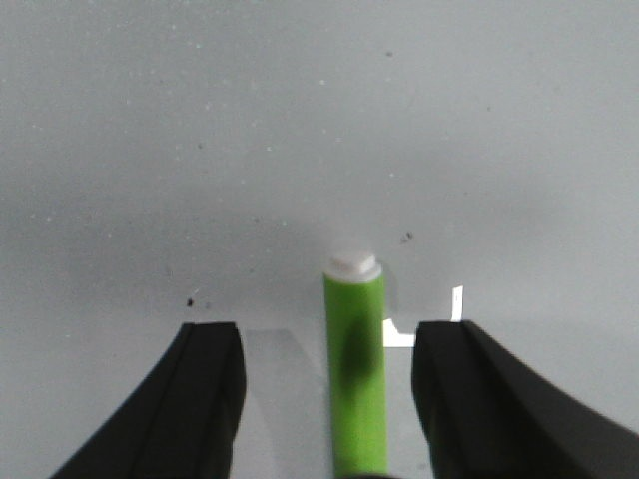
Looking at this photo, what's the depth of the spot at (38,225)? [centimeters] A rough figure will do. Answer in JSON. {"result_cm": 14}
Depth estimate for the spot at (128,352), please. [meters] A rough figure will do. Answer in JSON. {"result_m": 0.15}
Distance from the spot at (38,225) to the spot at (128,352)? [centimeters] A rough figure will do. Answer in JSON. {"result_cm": 4}
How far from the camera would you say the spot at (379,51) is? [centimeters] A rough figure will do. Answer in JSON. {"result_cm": 13}
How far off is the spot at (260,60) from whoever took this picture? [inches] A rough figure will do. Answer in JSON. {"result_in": 5}
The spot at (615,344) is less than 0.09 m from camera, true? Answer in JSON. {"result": false}
